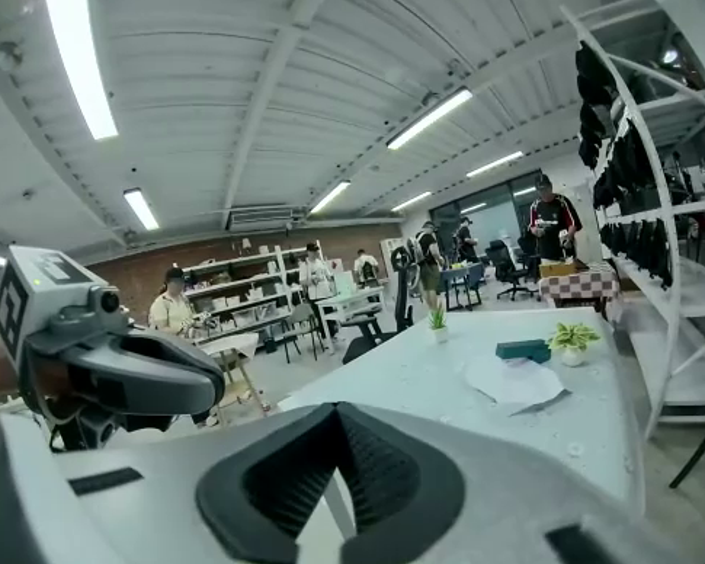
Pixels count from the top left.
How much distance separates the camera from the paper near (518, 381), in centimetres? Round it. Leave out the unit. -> 34
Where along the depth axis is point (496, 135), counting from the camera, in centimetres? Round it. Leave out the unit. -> 325
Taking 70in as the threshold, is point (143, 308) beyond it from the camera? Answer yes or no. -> yes
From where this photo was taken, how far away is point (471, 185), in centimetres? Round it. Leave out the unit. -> 504
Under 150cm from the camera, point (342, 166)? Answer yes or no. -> no
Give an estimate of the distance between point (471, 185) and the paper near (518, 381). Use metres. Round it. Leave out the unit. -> 6.04
